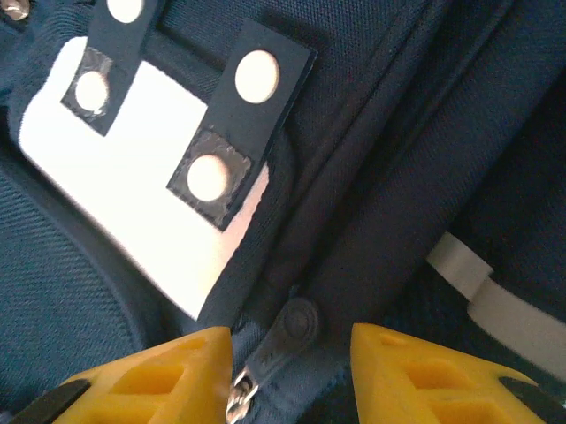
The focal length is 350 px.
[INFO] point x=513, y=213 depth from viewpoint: 83 millimeters
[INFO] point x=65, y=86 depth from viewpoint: 131 millimeters
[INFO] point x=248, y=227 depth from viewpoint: 103 millimeters
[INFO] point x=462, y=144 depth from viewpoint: 83 millimeters
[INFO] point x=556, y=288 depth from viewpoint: 70 millimeters
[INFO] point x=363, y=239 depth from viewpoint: 92 millimeters
